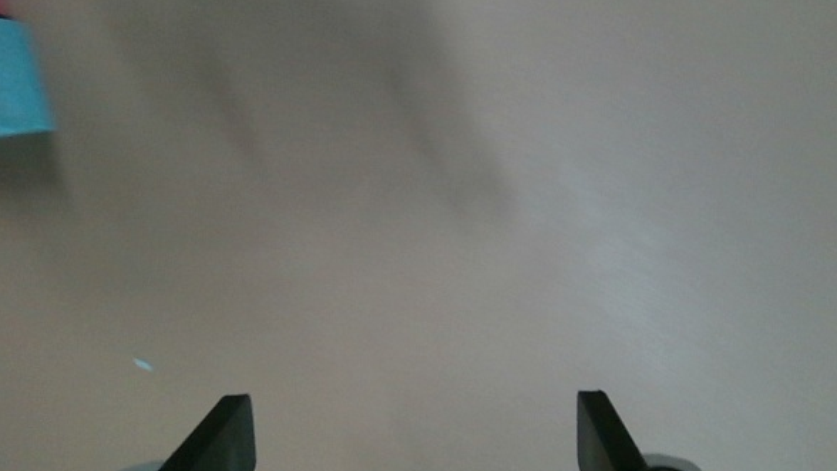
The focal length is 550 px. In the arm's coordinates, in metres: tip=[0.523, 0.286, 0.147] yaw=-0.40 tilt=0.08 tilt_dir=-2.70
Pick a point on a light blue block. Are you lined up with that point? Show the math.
Light blue block: at (20, 104)
Spot straight below the gripper: (446, 256)
Offset right in the image ≈ -0.224 m
Offset up in the image ≈ 0.088 m
Image right, in the arm's axes = (cos(yaw), sin(yaw)) = (cos(-0.40), sin(-0.40)) = (0.921, -0.389)
Image up, in the arm's axes = (-sin(yaw), cos(yaw)) = (0.389, 0.921)
Move = offset right × image right + offset up × image up = -0.224 × (0.921, -0.389) + 0.088 × (0.389, 0.921) = (-0.172, 0.168) m
New position = tip + move = (0.523, 0.286) + (-0.172, 0.168) = (0.351, 0.454) m
Length of the move = √((-0.172)² + 0.168²) = 0.240 m
Lined up (within 0.02 m)? 0.240 ≥ 0.02, so no
